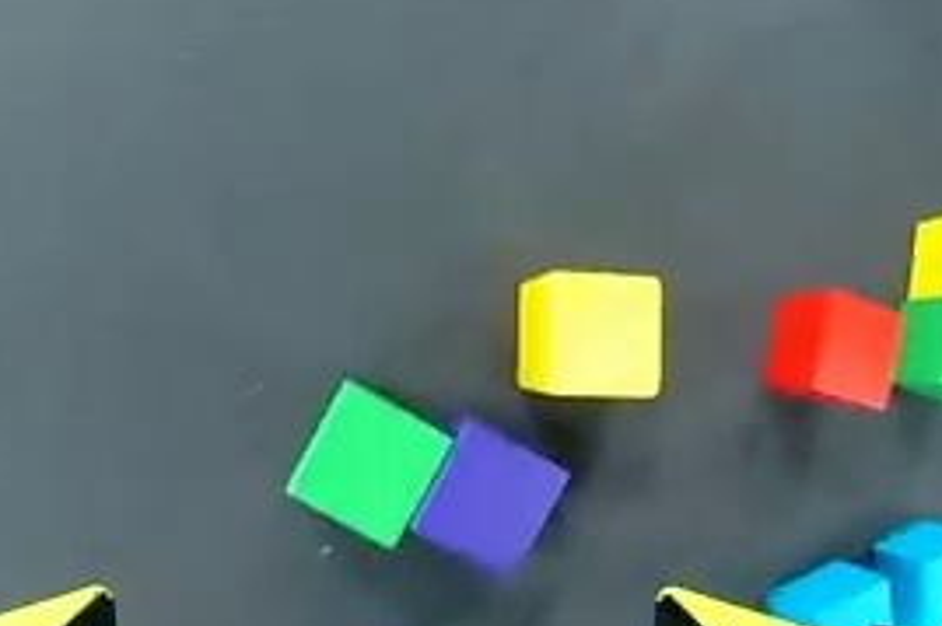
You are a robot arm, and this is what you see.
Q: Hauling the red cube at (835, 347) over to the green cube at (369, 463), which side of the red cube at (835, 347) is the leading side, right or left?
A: left
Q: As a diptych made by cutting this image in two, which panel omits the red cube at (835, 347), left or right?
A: left
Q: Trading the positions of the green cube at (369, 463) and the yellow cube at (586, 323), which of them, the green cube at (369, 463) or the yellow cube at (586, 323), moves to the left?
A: the yellow cube
